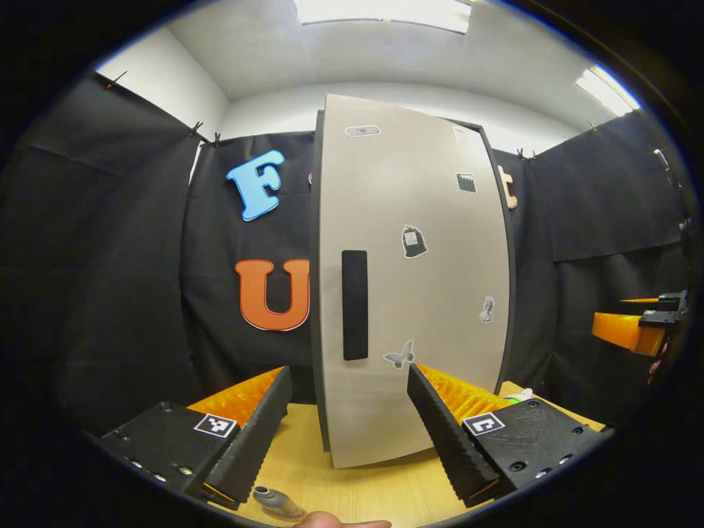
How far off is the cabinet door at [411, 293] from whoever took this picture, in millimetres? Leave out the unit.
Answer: 313
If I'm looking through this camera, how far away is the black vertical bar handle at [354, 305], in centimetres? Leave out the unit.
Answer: 30
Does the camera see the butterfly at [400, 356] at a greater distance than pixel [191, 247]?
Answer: Nope
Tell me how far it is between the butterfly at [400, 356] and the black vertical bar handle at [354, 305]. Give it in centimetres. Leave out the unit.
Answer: 11
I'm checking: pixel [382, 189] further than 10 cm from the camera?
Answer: Yep
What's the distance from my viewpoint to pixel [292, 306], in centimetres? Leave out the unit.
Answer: 77
